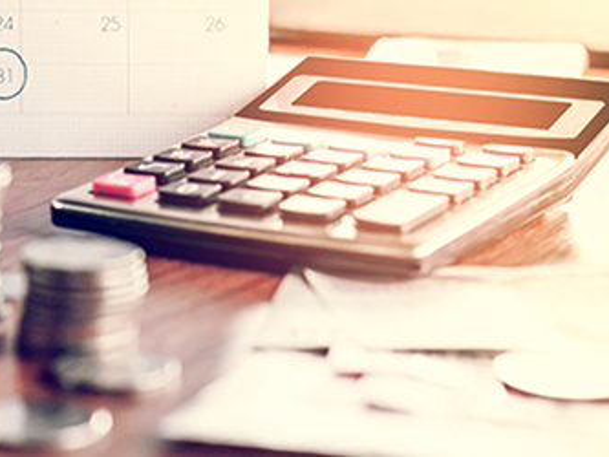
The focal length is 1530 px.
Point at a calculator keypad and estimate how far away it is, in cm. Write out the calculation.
Location: (324, 176)
Endpoints: (97, 180), (529, 161)
Size in the image = √((529 − 97)² + (180 − 161)²) = 432 px
Real size ≈ 10.4 cm
Distance = focal length × real size / size in the image = 1530 × 10.4 / 432 = 36.8 cm
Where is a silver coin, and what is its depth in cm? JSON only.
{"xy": [37, 425], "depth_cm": 25.6}
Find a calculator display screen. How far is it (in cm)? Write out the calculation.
Location: (432, 103)
Endpoints: (300, 95), (560, 114)
Size in the image = √((560 − 300)² + (114 − 95)²) = 261 px
Real size ≈ 7.5 cm
Distance = focal length × real size / size in the image = 1530 × 7.5 / 261 = 44.0 cm
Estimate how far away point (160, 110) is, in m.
0.463
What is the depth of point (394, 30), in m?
0.598
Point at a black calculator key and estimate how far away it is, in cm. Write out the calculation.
Location: (158, 170)
Endpoints: (125, 167), (185, 172)
Size in the image = √((185 − 125)² + (172 − 167)²) = 60 px
Real size ≈ 1.5 cm
Distance = focal length × real size / size in the image = 1530 × 1.5 / 60 = 38.2 cm
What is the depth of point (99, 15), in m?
0.457
